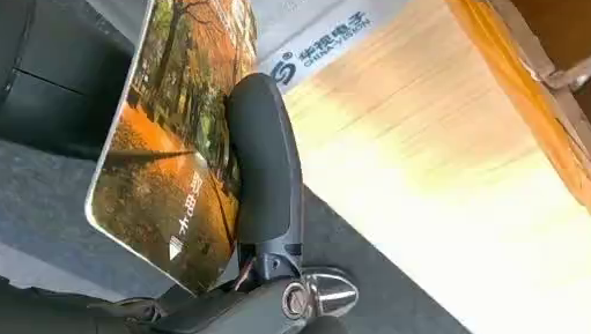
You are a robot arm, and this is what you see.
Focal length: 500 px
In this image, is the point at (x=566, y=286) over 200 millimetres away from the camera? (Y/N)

Y

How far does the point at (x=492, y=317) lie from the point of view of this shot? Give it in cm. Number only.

37.0

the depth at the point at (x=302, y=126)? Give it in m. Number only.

0.226

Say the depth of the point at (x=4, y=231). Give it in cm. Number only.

123.5

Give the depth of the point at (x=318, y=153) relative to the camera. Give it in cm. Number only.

23.9

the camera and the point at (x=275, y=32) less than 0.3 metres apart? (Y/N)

Y

